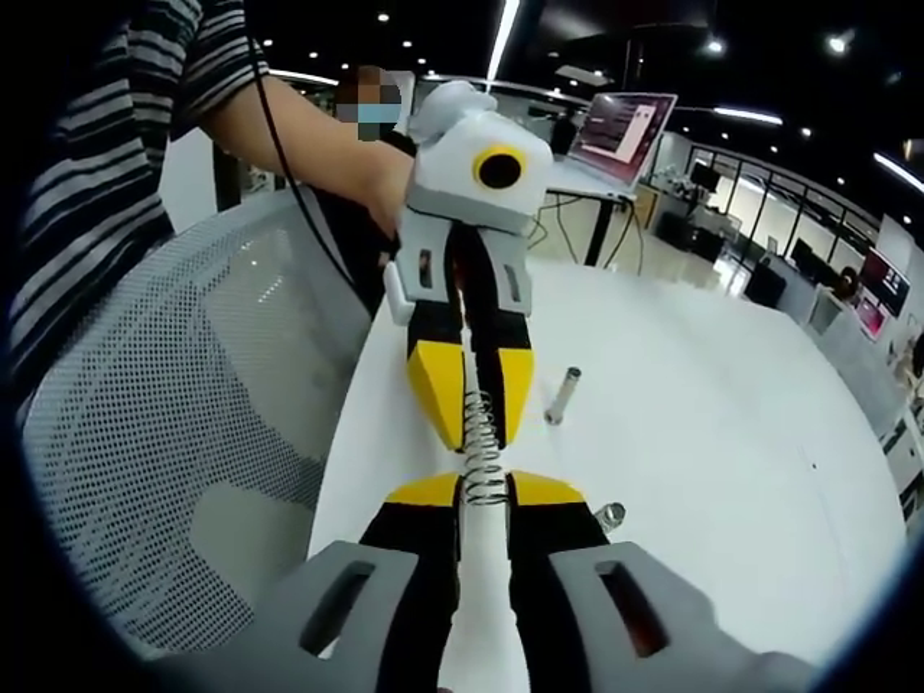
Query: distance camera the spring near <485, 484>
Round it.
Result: 12 centimetres
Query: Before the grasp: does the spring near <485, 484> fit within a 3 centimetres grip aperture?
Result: Yep
